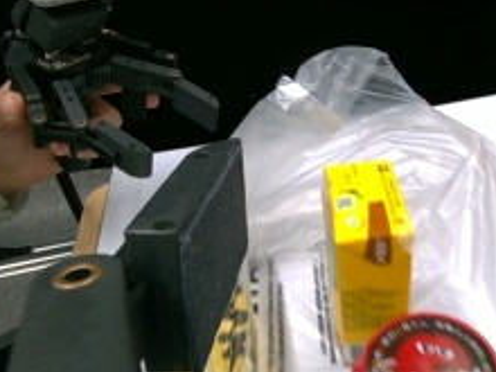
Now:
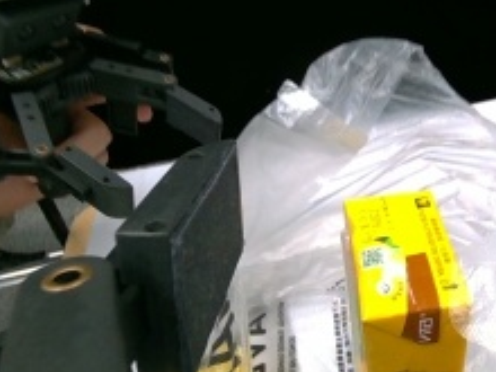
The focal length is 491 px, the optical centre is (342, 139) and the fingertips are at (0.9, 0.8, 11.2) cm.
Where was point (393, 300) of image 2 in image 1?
[358, 230]
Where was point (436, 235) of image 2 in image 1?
[391, 189]
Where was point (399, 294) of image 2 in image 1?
[362, 226]
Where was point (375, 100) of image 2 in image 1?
[350, 93]
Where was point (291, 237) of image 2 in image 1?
[281, 203]
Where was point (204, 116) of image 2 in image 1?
[205, 102]
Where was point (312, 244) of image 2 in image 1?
[297, 209]
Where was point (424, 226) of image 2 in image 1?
[383, 183]
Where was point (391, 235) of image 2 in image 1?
[358, 188]
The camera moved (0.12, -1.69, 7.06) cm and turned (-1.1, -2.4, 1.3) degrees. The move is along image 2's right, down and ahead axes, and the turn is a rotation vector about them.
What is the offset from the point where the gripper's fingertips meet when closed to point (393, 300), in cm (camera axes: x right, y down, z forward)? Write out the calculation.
Same point in image 1: (358, 230)
Lens distortion: small
Corrected for the turn = (358, 230) rotated by (1.1, 2.4, -1.3) degrees = (380, 220)
Disparity in y = 220 - 300 = -80 px
Pixels from centre = 220 - 139 = 81 px
Depth = (focal length · move down - pixels from centre · move ahead) / disparity = (491 · (-1.69) - 81 · 7.06) / (-80) = (-829.79 - 571.86) / (-80) = -1401.65 / (-80) = 17.5 cm
Right of the camera = (x - centre x) · depth / focal length = (393 - 342) · 17.5 / 491 = 1.8 cm
Down from the camera = (y - centre y) · depth / focal length = (300 - 139) · 17.5 / 491 = 5.7 cm
Offset = (right, down, depth) - fingertips = (1.8, 5.7, 17.5) - (0.9, 0.8, 11.2) = (0.9, 4.9, 6.3) cm
Between the fingers? no
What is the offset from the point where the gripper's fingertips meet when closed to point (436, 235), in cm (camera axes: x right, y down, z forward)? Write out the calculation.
Same point in image 1: (391, 189)
Lens distortion: small
Corrected for the turn = (391, 189) rotated by (1.1, 2.4, -1.3) degrees = (413, 178)
Disparity in y = 178 - 235 = -57 px
Pixels from centre = 178 - 139 = 39 px
Depth = (focal length · move down - pixels from centre · move ahead) / disparity = (491 · (-1.69) - 39 · 7.06) / (-57) = (-829.79 - 275.34) / (-57) = -1105.13 / (-57) = 19.4 cm
Right of the camera = (x - centre x) · depth / focal length = (436 - 342) · 19.4 / 491 = 3.7 cm
Down from the camera = (y - centre y) · depth / focal length = (235 - 139) · 19.4 / 491 = 3.8 cm
Offset = (right, down, depth) - fingertips = (3.7, 3.8, 19.4) - (0.9, 0.8, 11.2) = (2.8, 3.0, 8.2) cm
Between the fingers? no
